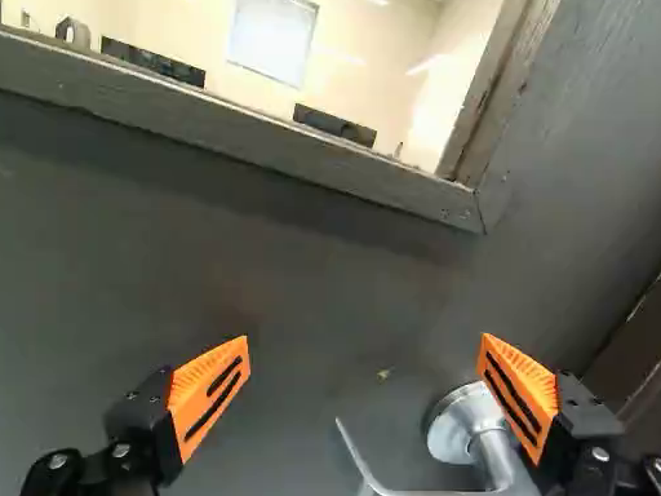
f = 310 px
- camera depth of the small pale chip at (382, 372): 0.202 m
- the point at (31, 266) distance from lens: 0.167 m
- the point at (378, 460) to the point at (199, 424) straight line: 0.164 m
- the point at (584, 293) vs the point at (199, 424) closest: the point at (199, 424)
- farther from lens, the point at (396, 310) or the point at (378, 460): the point at (378, 460)
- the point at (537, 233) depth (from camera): 0.173 m
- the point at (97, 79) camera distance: 0.136 m
